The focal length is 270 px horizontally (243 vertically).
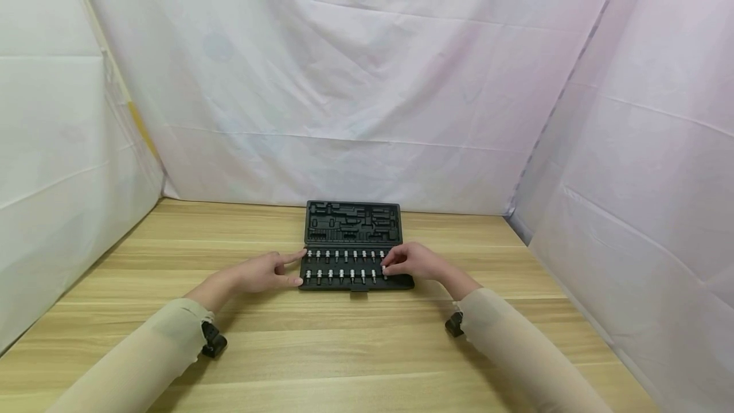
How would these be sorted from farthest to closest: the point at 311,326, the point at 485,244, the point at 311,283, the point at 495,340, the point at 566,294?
the point at 485,244 > the point at 566,294 > the point at 311,283 > the point at 311,326 > the point at 495,340

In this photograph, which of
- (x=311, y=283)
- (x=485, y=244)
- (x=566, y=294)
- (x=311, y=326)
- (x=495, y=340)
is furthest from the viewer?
(x=485, y=244)

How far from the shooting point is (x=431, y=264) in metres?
0.49

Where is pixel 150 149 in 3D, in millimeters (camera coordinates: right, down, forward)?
(-505, -147, 625)

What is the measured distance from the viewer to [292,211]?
0.72 metres

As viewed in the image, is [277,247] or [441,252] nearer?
[277,247]

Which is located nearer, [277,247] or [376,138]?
[277,247]

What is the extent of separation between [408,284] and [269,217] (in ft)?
1.29

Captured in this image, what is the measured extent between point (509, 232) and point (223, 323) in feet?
2.47

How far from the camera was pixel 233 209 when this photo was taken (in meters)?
0.70

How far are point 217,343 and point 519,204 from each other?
0.86 metres

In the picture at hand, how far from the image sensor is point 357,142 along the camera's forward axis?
2.263ft

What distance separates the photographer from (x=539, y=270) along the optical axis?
2.164 feet

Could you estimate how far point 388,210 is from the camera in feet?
2.29

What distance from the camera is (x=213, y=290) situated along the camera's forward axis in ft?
1.32

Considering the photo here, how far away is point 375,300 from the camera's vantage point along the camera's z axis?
537mm

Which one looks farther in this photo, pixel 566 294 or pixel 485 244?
pixel 485 244

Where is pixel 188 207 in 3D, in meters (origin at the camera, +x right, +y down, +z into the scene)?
(-0.456, 0.004, 0.686)

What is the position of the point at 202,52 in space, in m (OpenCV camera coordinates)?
(-0.321, -0.334, 0.526)

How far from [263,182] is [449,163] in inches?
19.78

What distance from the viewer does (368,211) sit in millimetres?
690

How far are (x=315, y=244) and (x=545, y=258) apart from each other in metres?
0.56

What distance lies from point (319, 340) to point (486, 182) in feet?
2.06
